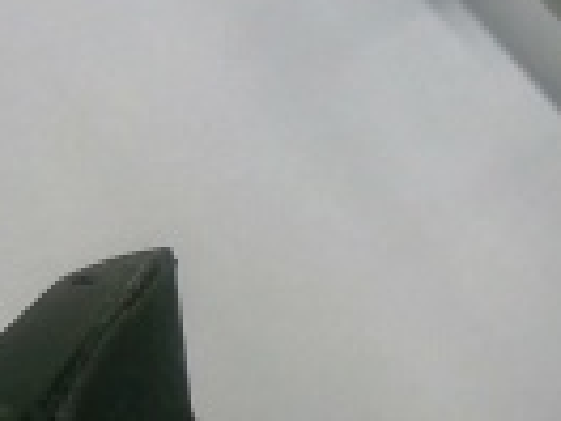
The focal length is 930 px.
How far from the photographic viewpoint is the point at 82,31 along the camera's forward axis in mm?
242

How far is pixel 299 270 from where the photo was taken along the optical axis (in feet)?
0.639

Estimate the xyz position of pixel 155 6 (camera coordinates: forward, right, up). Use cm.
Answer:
(23.6, -2.9, 4.8)

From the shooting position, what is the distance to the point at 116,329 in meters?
0.088

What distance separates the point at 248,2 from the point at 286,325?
0.261 feet

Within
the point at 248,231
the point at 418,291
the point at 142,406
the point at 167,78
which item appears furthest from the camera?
the point at 167,78

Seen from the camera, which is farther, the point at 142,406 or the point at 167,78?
the point at 167,78

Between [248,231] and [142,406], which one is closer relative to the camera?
[142,406]

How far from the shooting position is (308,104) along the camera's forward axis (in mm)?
209

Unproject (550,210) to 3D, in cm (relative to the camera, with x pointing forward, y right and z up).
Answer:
(17.8, 5.3, 0.0)

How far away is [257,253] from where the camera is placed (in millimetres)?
200

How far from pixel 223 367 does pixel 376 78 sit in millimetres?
70

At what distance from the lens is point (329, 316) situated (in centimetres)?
18.8

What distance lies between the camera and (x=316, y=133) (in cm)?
20.5

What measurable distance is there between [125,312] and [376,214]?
0.108m

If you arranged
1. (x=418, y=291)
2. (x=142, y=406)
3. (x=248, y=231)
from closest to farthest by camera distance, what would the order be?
(x=142, y=406) → (x=418, y=291) → (x=248, y=231)

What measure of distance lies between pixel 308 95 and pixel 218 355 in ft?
0.197

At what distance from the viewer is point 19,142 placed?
0.238 metres

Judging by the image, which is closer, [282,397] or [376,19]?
[282,397]

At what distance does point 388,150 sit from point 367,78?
0.018m

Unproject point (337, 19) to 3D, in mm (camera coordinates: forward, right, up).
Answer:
(214, 14, 42)

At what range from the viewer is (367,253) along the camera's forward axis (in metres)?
0.190

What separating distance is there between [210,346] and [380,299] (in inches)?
1.49
